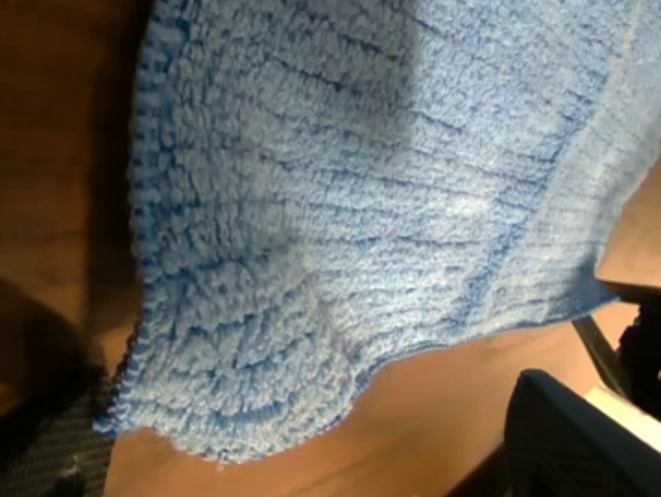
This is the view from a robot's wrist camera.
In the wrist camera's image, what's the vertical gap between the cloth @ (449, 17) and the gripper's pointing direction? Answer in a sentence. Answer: On the wrist cam picture, the cloth is away from where the fingers aim, vertically, by 5.1 centimetres up.
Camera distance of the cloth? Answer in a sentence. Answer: The camera sees the cloth at a depth of 11.0 centimetres.
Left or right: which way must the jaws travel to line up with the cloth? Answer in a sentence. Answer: The cloth lies to the gripper's right.
